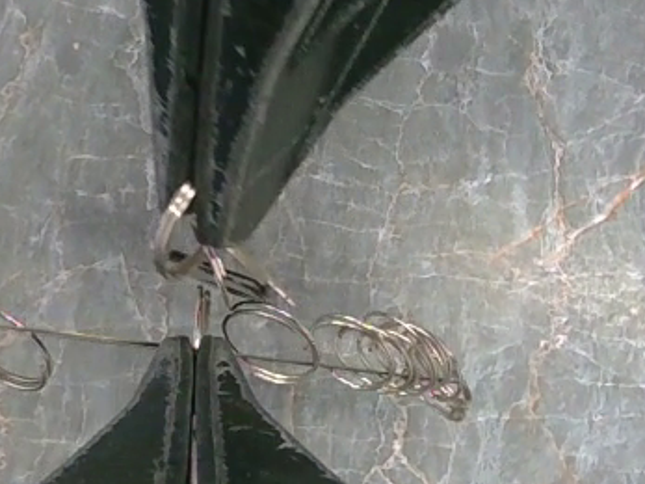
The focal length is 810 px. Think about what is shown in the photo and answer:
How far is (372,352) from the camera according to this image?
0.972 ft

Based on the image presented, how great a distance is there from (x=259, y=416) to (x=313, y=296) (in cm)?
19.5

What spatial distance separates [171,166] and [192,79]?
0.057 ft

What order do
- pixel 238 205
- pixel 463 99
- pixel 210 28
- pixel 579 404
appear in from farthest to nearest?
pixel 463 99
pixel 579 404
pixel 238 205
pixel 210 28

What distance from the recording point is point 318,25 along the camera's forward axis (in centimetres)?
10.3

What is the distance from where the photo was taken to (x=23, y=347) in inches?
11.84

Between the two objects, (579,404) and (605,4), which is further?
(605,4)

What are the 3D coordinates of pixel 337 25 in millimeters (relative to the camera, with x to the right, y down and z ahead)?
(1, -28, 104)

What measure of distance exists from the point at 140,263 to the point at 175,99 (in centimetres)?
20.8

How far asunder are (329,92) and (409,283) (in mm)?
184

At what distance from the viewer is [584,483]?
28.8cm

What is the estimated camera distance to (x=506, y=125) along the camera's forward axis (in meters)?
0.310

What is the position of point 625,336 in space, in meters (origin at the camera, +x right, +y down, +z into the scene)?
(0.103, 0.033, 0.296)

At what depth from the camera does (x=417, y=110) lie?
12.29 inches

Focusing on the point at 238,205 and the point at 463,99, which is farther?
the point at 463,99

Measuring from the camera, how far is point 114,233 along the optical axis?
1.009 feet

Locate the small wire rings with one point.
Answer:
(272, 341)

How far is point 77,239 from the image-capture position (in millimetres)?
307
